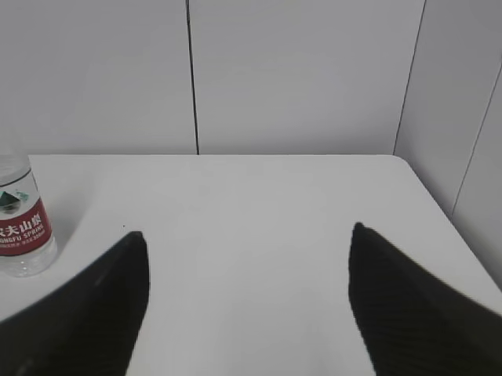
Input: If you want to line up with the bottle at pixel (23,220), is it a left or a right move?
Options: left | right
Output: left
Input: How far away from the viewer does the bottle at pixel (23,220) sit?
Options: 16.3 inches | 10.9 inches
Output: 16.3 inches
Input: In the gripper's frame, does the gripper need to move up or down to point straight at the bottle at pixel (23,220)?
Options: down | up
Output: down
